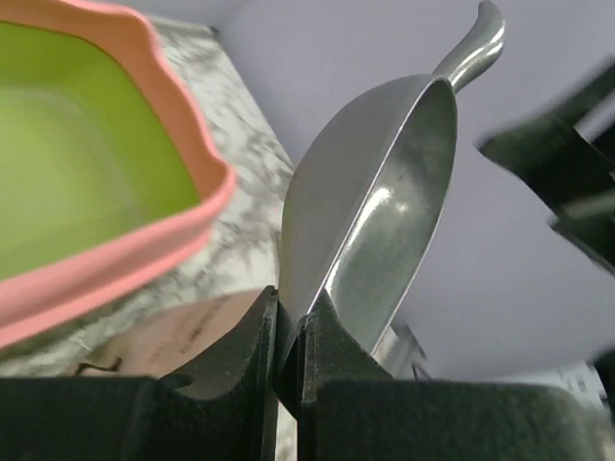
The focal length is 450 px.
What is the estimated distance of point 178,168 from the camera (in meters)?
0.530

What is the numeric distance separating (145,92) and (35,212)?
180 mm

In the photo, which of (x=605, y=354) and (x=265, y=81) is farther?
(x=265, y=81)

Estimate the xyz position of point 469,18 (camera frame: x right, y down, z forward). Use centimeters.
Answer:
(27.3, -35.6, 75.0)

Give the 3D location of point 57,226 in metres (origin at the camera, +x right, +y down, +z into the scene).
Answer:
(-0.254, -0.004, 0.457)

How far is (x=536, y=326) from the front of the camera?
32.76 inches

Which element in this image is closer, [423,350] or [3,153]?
[3,153]

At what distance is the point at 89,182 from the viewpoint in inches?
20.16

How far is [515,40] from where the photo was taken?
2.386ft

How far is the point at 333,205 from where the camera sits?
0.435ft

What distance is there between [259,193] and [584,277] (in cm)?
59.0

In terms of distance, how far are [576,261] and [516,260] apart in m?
0.098

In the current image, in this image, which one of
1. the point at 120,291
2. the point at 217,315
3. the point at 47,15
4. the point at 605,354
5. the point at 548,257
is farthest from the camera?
the point at 548,257

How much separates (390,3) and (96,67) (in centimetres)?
52.8

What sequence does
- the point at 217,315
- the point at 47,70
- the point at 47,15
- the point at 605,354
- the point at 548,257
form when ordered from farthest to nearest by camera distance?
1. the point at 548,257
2. the point at 605,354
3. the point at 47,70
4. the point at 47,15
5. the point at 217,315

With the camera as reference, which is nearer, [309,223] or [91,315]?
[309,223]

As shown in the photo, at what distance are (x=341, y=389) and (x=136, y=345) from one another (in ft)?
1.080

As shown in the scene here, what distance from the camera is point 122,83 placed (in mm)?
527

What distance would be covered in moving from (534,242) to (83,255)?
0.737 m

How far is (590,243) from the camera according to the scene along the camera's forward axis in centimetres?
26.0

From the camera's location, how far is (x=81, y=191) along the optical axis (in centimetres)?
49.9

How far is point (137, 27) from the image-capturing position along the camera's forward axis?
460 mm

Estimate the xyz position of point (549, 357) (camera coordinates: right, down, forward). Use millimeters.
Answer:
(464, 244, 838)
